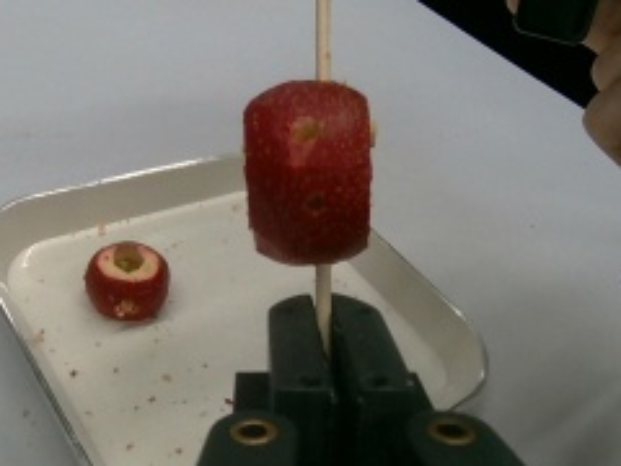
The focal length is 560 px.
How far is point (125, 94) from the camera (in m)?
0.31
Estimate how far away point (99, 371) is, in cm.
18.5
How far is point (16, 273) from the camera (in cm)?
20.5
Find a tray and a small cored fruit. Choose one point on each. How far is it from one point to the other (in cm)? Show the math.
Tray: at (138, 379), depth: about 18.6 cm
Small cored fruit: at (125, 270), depth: about 20.0 cm
Offset across the image: about 3.8 cm
Depth offset = 20.0 - 18.6 = 1.4 cm
Straight-line distance = sqrt(offset across the image^2 + depth offset^2) = sqrt(3.8^2 + 1.4^2) = 4.0 cm
